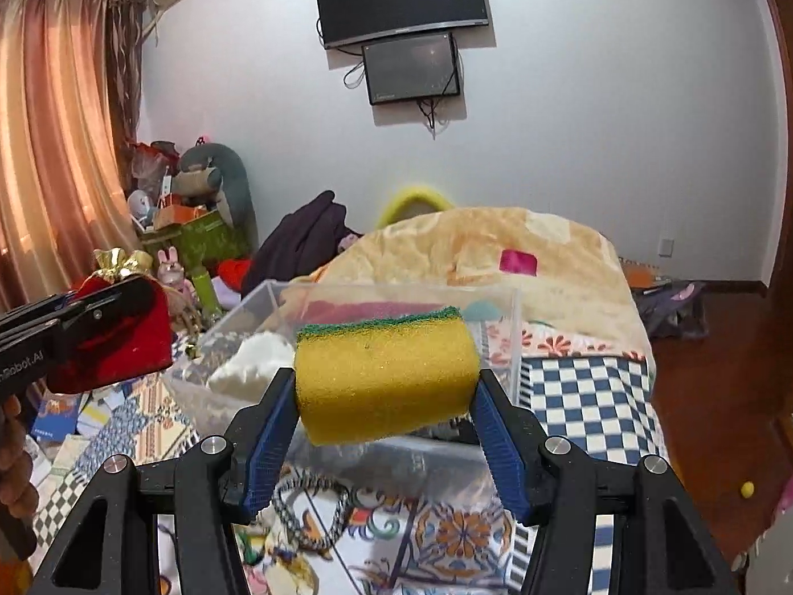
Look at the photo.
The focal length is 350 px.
Operator: Tell me if the yellow sponge would slide into a 2 cm opening without touching the sides. Format: JSON
Robot: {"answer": false}
Operator: Measure the yellow sponge for me, longest side. In centimetres, please. Format: JSON
Robot: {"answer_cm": 6.0}
Operator: How far does the camera sit from the yellow sponge? In centimetres, please. Format: JSON
Robot: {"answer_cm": 10.8}
